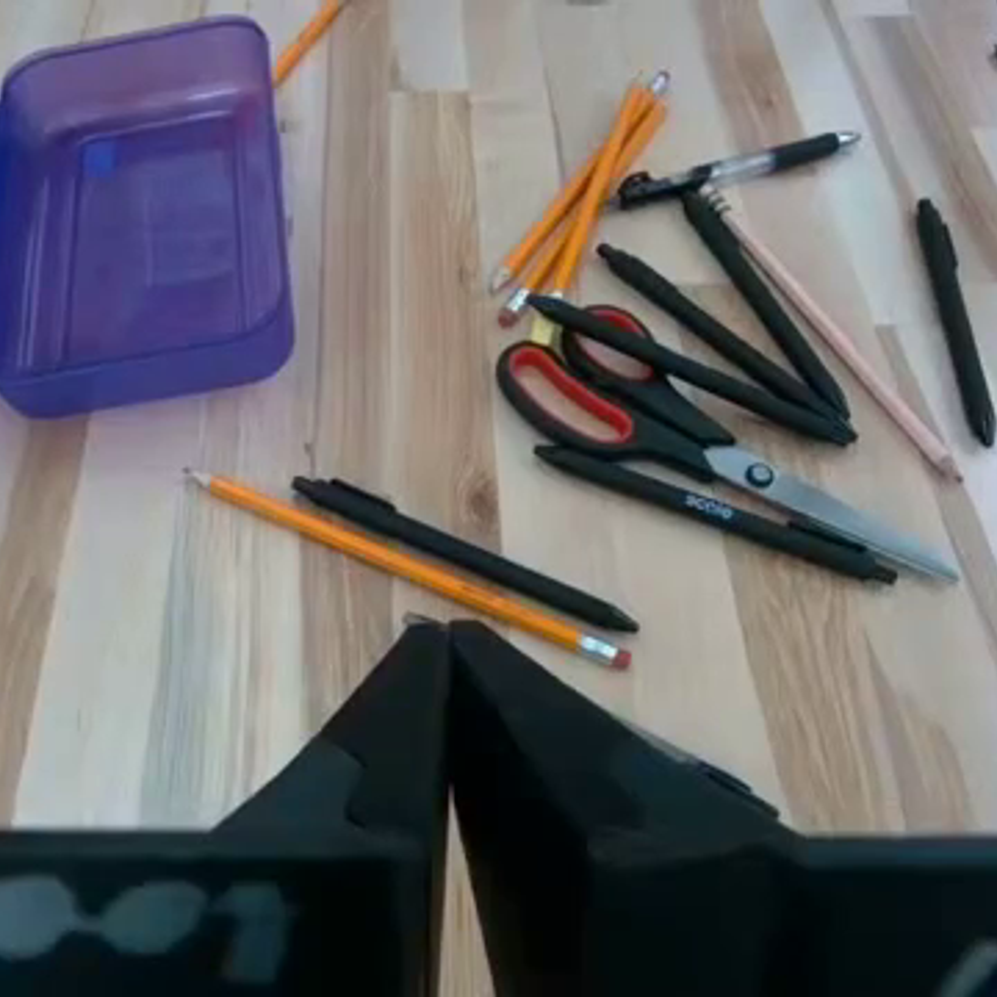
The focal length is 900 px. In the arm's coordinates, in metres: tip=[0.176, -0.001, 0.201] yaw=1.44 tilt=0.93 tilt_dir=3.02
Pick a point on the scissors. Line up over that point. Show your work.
Scissors: pixel (616, 419)
Where the gripper would land: (412, 927)
Offset right in the image ~ 0.090 m
Offset up in the image ~ 0.195 m
Image right, in the arm's axes = (cos(yaw), sin(yaw)) = (cos(1.44), sin(1.44)) = (0.130, 0.991)
Image up, in the arm's axes = (-sin(yaw), cos(yaw)) = (-0.991, 0.130)
Move = offset right * image right + offset up * image up = 0.090 * (0.130, 0.991) + 0.195 * (-0.991, 0.130) = (-0.182, 0.115) m
Goal = tip + move = (0.176, -0.001) + (-0.182, 0.115) = (-0.006, 0.114) m
Length of the move = sqrt((-0.182)**2 + 0.115**2) = 0.215 m
Lined up to begin with (within 0.02 m)? 0.215 >= 0.02, so no
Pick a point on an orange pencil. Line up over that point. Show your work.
Orange pencil: pixel (405, 569)
Where the gripper would land: (412, 927)
Offset right in the image ~ 0.000 m
Offset up in the image ~ 0.125 m
Image right, in the arm's axes = (cos(yaw), sin(yaw)) = (cos(1.44), sin(1.44)) = (0.130, 0.991)
Image up, in the arm's axes = (-sin(yaw), cos(yaw)) = (-0.991, 0.130)
Move = offset right * image right + offset up * image up = 0.000 * (0.130, 0.991) + 0.125 * (-0.991, 0.130) = (-0.124, 0.016) m
Goal = tip + move = (0.176, -0.001) + (-0.124, 0.016) = (0.052, 0.015) m
Length of the move = sqrt((-0.124)**2 + 0.016**2) = 0.125 m
Lined up to begin with (within 0.02 m)? 0.125 >= 0.02, so no
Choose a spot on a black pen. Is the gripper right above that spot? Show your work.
Black pen: pixel (339, 497)
Where the gripper would land: (412, 927)
Offset right in the image ~ -0.027 m
Offset up in the image ~ 0.156 m
Image right, in the arm's axes = (cos(yaw), sin(yaw)) = (cos(1.44), sin(1.44)) = (0.130, 0.991)
Image up, in the arm's axes = (-sin(yaw), cos(yaw)) = (-0.991, 0.130)
Move = offset right * image right + offset up * image up = -0.027 * (0.130, 0.991) + 0.156 * (-0.991, 0.130) = (-0.158, -0.006) m
Goal = tip + move = (0.176, -0.001) + (-0.158, -0.006) = (0.018, -0.007) m
Length of the move = sqrt((-0.158)**2 + (-0.006)**2) = 0.158 m
Lined up (within 0.02 m)? 0.158 >= 0.02, so no
